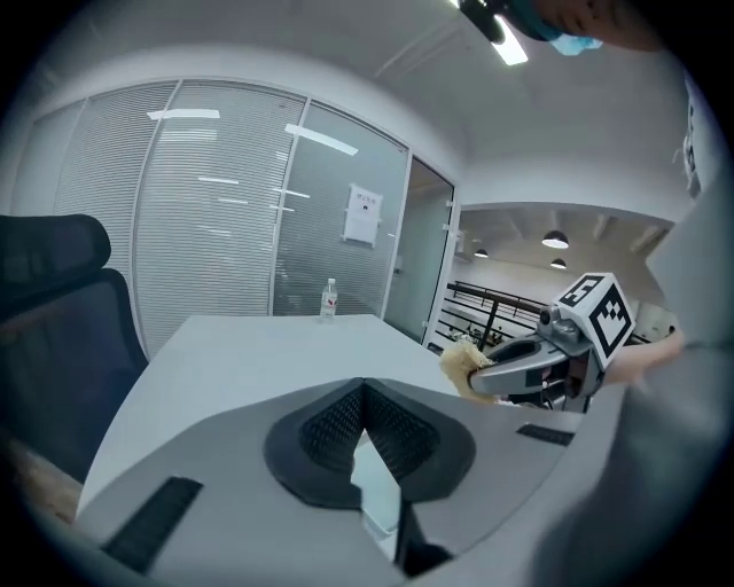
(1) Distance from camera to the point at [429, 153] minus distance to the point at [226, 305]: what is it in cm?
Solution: ~55.3 centimetres
